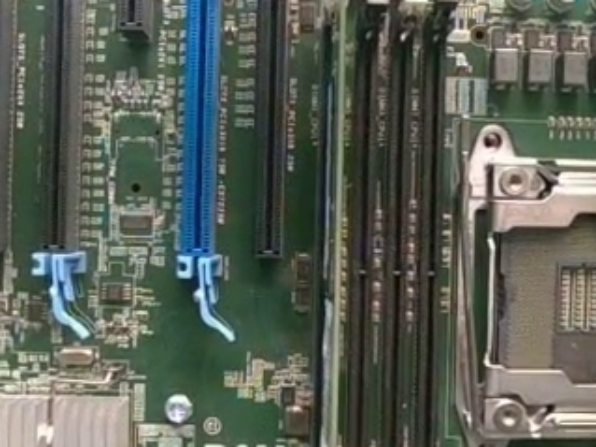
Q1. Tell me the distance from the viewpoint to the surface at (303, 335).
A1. 22.3 cm

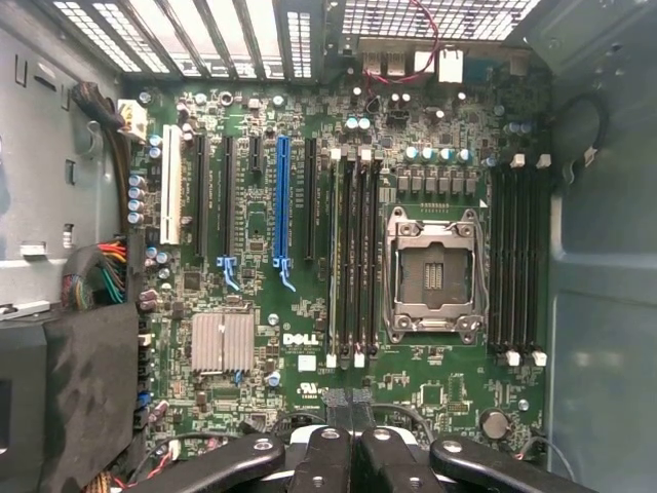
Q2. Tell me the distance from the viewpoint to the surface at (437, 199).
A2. 31.3 cm

